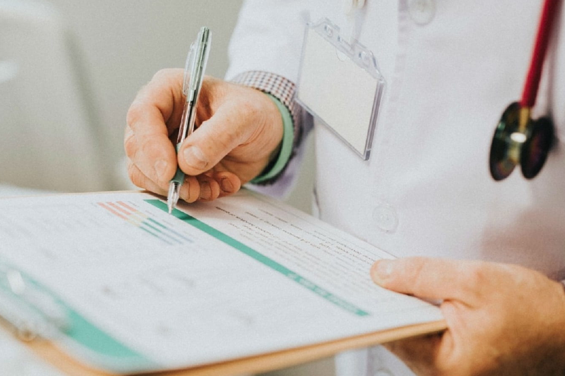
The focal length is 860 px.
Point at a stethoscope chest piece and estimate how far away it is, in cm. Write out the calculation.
Pixel: (520, 143)
Opposite edges: (502, 179), (530, 109)
Size in the image = √((530 − 502)² + (179 − 109)²) = 75 px
Real size ≈ 4.7 cm
Depth = focal length × real size ÷ size in the image = 860 × 4.7 ÷ 75 = 53.9 cm
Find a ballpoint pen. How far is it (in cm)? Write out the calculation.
Pixel: (191, 103)
Opposite edges: (170, 213), (204, 27)
Size in the image = √((204 − 170)² + (213 − 27)²) = 189 px
Real size ≈ 13.9 cm
Depth = focal length × real size ÷ size in the image = 860 × 13.9 ÷ 189 = 63.2 cm
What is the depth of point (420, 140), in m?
0.600
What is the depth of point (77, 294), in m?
0.468
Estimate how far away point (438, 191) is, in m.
0.598
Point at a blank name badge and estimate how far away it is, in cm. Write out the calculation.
Pixel: (340, 86)
Opposite edges: (317, 22), (367, 159)
Size in the image = √((367 − 317)² + (159 − 22)²) = 146 px
Real size ≈ 11.0 cm
Depth = focal length × real size ÷ size in the image = 860 × 11.0 ÷ 146 = 64.8 cm
